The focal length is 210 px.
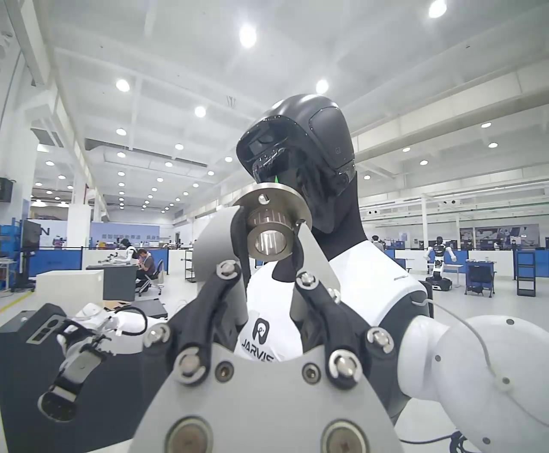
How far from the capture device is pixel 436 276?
661.6 cm

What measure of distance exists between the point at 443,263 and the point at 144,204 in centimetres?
1101.3

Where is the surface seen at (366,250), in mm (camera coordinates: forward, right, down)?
(317, 153, 33)

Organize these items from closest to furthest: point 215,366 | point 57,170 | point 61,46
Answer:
1. point 215,366
2. point 61,46
3. point 57,170

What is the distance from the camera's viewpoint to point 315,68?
418.1 cm

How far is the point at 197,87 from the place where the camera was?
4539mm

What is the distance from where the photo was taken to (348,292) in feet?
0.867

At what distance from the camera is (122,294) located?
333.6cm

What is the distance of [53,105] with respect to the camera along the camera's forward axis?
4.019m

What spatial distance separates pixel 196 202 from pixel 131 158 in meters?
2.646

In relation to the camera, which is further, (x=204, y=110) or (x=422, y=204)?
(x=422, y=204)

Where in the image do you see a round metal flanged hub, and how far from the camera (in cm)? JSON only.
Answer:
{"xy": [269, 222], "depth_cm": 12.4}

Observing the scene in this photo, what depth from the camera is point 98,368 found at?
0.365 m

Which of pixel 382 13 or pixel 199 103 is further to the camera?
pixel 199 103

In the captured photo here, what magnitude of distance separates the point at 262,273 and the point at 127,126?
7215 millimetres

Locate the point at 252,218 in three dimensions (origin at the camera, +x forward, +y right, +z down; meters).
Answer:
(0.129, -0.009, -0.007)

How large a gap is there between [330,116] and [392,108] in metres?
6.419

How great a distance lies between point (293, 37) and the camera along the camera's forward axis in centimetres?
359.6
